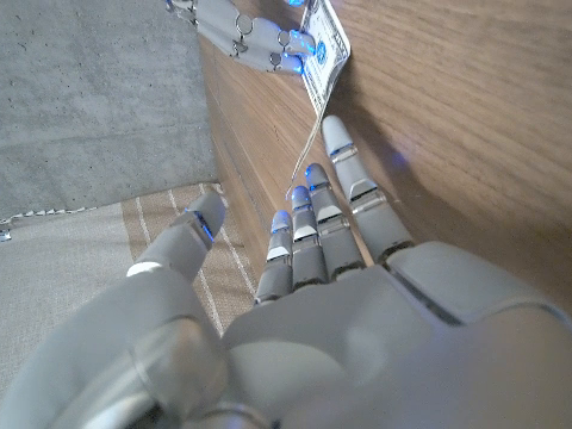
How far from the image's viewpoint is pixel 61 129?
2.548 ft

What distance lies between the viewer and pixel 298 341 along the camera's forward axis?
0.060 m

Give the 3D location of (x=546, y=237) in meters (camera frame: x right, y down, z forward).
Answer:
(0.104, 0.009, 0.105)

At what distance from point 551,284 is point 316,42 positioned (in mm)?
215

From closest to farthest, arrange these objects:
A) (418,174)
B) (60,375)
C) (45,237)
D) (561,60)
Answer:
(60,375) → (561,60) → (418,174) → (45,237)

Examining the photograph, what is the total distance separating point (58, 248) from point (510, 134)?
3.449ft

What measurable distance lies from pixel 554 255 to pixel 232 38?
0.241 metres

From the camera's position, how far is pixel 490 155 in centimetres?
11.8

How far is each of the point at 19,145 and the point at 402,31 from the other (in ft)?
3.345

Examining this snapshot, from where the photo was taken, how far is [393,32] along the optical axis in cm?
15.3

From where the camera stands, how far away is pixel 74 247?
81.6 centimetres

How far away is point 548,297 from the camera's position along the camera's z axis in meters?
0.108

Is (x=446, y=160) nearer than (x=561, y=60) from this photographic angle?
No

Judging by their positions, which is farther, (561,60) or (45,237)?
(45,237)

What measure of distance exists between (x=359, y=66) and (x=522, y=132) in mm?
111

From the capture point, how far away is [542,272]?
108 mm

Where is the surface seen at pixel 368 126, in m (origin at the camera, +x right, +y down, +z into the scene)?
(0.059, -0.057, 0.189)

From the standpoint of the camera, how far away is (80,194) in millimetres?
913

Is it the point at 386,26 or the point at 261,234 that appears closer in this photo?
the point at 386,26

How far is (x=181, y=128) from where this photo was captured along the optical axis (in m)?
0.902

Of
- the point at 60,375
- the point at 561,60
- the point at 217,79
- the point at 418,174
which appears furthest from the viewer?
the point at 217,79

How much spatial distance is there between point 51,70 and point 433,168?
3.023ft

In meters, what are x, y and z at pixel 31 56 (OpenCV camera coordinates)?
(-0.614, -0.350, 0.666)
